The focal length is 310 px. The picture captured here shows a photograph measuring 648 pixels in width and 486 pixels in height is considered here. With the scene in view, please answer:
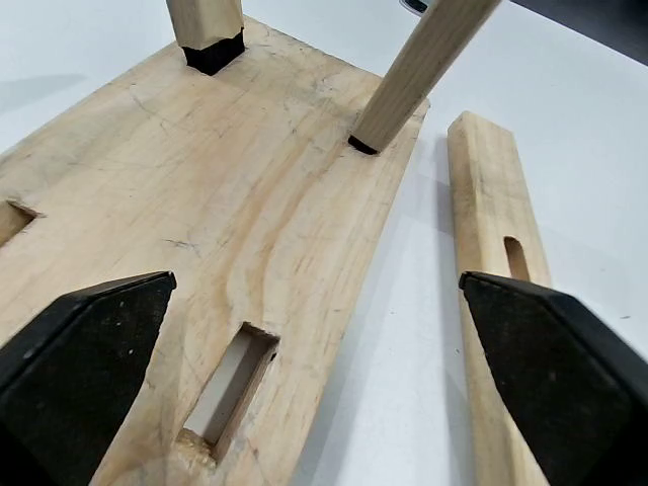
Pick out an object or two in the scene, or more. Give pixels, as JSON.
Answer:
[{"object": "seat board", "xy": [204, 203]}, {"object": "loose leg", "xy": [496, 224]}]

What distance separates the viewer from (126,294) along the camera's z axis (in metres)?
0.080
